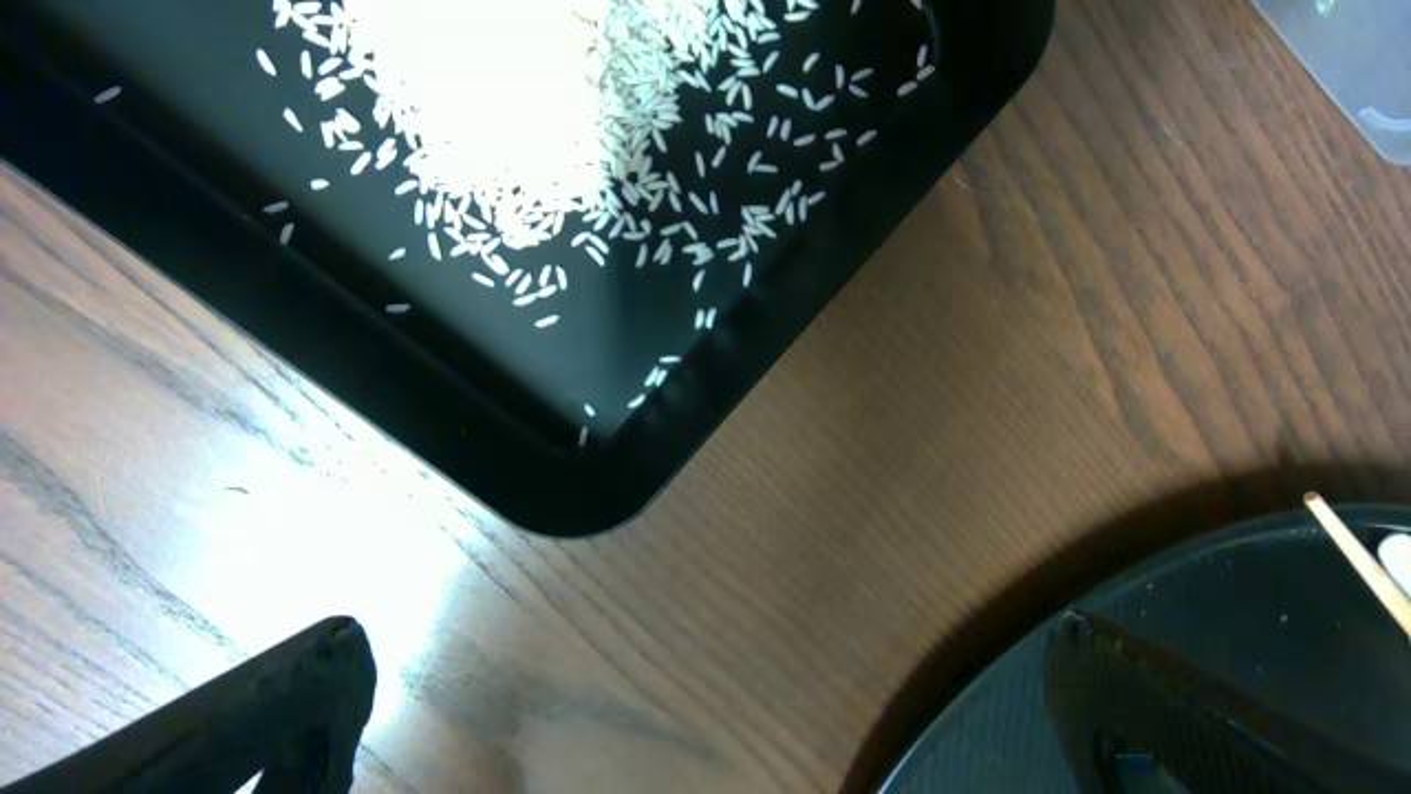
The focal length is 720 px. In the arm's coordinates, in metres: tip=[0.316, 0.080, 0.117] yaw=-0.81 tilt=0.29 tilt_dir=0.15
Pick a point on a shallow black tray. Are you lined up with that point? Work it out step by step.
Shallow black tray: at (124, 157)
Where the gripper would land: (642, 435)
Gap right in the picture ≈ -0.124 m
Gap up in the picture ≈ 0.071 m
Picture right, in the arm's axes = (cos(yaw), sin(yaw)) = (cos(-0.81), sin(-0.81)) = (0.689, -0.724)
Picture up, in the arm's axes = (-sin(yaw), cos(yaw)) = (0.724, 0.689)
Move = gap right × picture right + gap up × picture up = -0.124 × (0.689, -0.724) + 0.071 × (0.724, 0.689) = (-0.034, 0.139) m
Target = tip + move = (0.316, 0.080) + (-0.034, 0.139) = (0.282, 0.219) m
Length of the move = √((-0.034)² + 0.139²) = 0.143 m
Lined up (within 0.02 m)? 0.143 ≥ 0.02, so no
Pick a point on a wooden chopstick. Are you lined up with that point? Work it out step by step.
Wooden chopstick: at (1326, 514)
Where the gripper would land: (642, 435)
Gap right in the picture ≈ 0.239 m
Gap up in the picture ≈ -0.039 m
Picture right, in the arm's axes = (cos(yaw), sin(yaw)) = (cos(-0.81), sin(-0.81)) = (0.689, -0.724)
Picture up, in the arm's axes = (-sin(yaw), cos(yaw)) = (0.724, 0.689)
Move = gap right × picture right + gap up × picture up = 0.239 × (0.689, -0.724) + (-0.039) × (0.724, 0.689) = (0.136, -0.200) m
Target = tip + move = (0.316, 0.080) + (0.136, -0.200) = (0.452, -0.120) m
Length of the move = √(0.136² + (-0.200)²) = 0.242 m
Lined up (within 0.02 m)? 0.242 ≥ 0.02, so no
